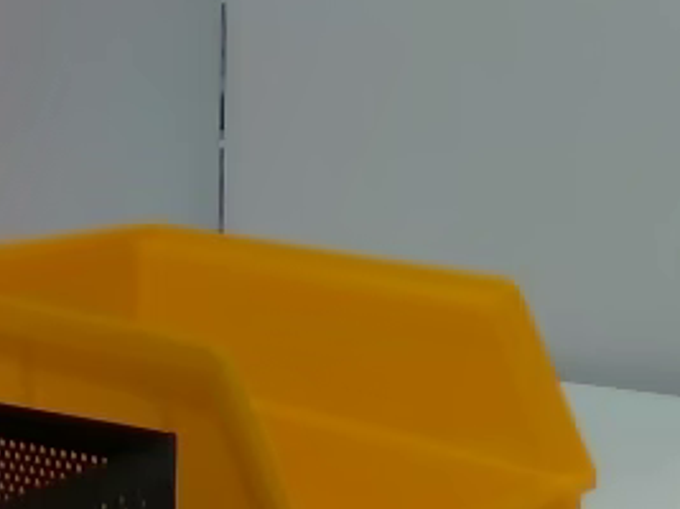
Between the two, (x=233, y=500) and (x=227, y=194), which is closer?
(x=233, y=500)

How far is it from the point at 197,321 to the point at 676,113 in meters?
0.368

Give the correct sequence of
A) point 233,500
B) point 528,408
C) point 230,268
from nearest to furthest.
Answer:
1. point 233,500
2. point 528,408
3. point 230,268

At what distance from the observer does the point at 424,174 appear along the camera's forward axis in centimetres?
90.4

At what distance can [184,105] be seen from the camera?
890 millimetres

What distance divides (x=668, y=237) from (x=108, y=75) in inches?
12.67

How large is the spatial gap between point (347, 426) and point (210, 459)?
0.135 meters

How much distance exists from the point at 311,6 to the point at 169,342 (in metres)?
0.511

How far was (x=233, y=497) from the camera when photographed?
1.374 feet

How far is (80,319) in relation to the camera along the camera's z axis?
1.478 ft

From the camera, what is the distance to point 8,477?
397 mm

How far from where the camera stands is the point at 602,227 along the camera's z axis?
877mm

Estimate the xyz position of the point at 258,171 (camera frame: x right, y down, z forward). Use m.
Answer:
(-0.049, -0.050, 0.935)

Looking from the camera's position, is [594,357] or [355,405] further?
[594,357]

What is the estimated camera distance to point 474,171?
0.894 m

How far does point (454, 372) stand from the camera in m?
0.523

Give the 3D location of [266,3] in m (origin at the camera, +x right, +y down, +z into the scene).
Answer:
(-0.044, -0.149, 0.916)
